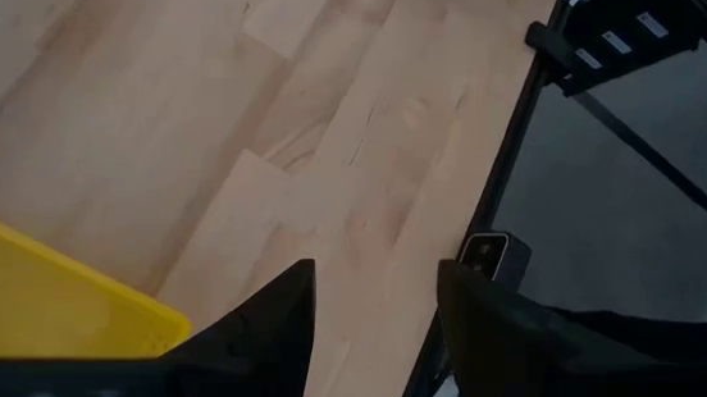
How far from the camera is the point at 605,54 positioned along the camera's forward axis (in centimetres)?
60.4

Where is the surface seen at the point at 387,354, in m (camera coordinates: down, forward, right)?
(0.121, 0.320, 0.026)

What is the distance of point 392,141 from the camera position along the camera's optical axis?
345 millimetres

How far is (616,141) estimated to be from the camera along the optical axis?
165.8cm

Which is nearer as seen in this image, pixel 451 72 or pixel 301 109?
pixel 301 109

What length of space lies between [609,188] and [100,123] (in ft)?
5.768

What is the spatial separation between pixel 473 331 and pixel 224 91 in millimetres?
266

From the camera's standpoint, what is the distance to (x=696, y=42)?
1.801ft

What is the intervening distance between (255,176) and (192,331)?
0.372ft

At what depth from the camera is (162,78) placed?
11.14 inches

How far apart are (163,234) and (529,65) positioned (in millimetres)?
369

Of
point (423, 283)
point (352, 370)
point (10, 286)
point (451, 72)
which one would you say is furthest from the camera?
point (451, 72)

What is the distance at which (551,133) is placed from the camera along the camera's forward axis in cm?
152.4

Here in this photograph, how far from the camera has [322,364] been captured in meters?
0.299

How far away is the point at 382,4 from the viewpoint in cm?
36.1

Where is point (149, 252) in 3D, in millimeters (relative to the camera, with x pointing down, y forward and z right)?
(35, 265, -133)

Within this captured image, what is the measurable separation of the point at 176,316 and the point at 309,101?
0.604 feet

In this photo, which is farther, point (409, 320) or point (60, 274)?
point (409, 320)

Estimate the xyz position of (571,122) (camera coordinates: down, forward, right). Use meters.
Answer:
(-0.286, 1.574, 0.819)

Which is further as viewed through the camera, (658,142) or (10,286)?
(658,142)

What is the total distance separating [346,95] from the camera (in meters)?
0.335

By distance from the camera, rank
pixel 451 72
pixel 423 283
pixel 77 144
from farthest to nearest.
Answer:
pixel 451 72
pixel 423 283
pixel 77 144

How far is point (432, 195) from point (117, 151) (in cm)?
23.9
